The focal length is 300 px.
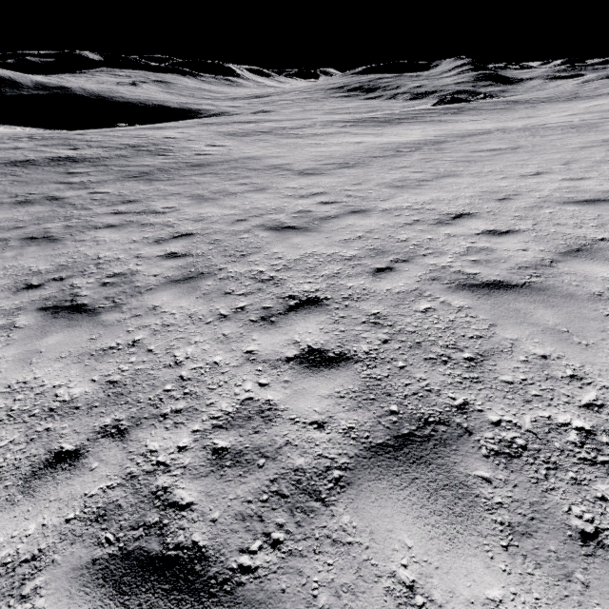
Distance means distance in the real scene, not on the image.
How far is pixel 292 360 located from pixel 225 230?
4.57 metres

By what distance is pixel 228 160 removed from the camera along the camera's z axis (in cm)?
1502

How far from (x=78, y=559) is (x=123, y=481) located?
46cm

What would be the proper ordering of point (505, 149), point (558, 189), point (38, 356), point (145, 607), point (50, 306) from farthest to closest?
point (505, 149)
point (558, 189)
point (50, 306)
point (38, 356)
point (145, 607)

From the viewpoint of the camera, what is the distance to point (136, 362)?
3.38 meters

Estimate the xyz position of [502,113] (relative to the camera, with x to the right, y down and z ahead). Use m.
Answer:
(19.09, -18.36, 29.30)

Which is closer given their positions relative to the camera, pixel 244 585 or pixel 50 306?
pixel 244 585

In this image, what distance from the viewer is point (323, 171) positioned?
11.6 m

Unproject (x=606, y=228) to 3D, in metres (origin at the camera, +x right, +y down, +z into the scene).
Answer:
(4.71, -1.18, 4.75)

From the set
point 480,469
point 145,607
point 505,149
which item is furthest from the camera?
point 505,149

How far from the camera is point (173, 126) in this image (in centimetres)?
6044

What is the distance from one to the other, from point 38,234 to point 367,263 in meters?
7.95

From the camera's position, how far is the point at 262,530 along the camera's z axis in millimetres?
1878

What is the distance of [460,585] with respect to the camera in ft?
5.16

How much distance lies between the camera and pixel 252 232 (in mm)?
6547

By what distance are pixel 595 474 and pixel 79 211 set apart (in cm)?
1142

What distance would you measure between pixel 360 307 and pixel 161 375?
7.72ft

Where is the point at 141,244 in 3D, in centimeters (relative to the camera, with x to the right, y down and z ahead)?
(-349, -129, 650)

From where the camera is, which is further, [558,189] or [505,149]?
[505,149]

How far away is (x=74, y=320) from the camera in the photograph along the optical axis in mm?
4289

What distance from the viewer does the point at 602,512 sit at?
1.76 meters

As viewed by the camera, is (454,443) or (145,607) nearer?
(145,607)

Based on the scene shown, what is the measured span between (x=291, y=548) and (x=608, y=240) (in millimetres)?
5724
